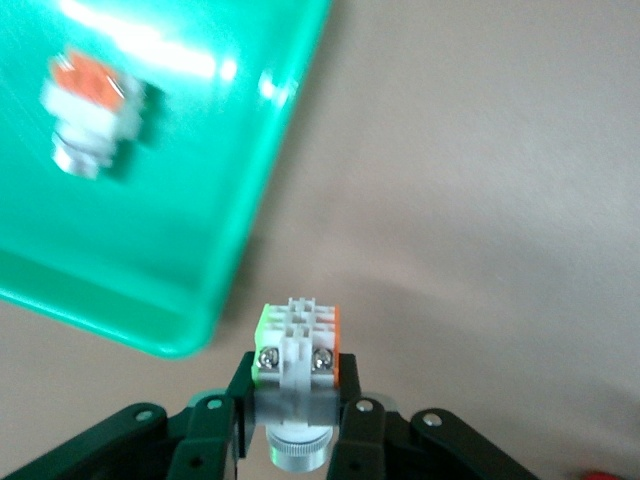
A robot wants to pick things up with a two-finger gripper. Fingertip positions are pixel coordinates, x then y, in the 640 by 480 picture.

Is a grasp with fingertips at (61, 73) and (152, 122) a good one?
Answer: Yes

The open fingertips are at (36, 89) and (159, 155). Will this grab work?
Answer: Yes

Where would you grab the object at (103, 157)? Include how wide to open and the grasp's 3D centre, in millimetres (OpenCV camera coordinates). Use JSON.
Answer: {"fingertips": [[55, 60], [130, 170]], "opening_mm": 70, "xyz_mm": [-133, -74, 224]}

